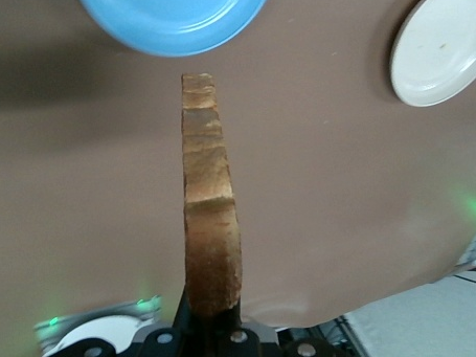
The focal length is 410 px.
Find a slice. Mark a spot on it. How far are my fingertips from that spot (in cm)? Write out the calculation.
Where the fingertips would meet: at (211, 305), depth ~ 16.4 cm
Slice: at (211, 210), depth ~ 11.0 cm
Ahead = object depth - fingertip depth = 11.0 - 16.4 = -5.4 cm
Right of the fingertips ~ 0.4 cm
Down from the fingertips ~ -4.6 cm
Distance = sqrt(ahead**2 + right**2 + down**2) = sqrt((-5.4)**2 + 0.4**2 + (-4.6)**2) = 7.1 cm
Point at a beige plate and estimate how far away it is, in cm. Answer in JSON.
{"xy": [451, 38], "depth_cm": 58.7}
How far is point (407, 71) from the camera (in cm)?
59.2
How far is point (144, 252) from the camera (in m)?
0.623
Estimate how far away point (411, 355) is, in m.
1.016
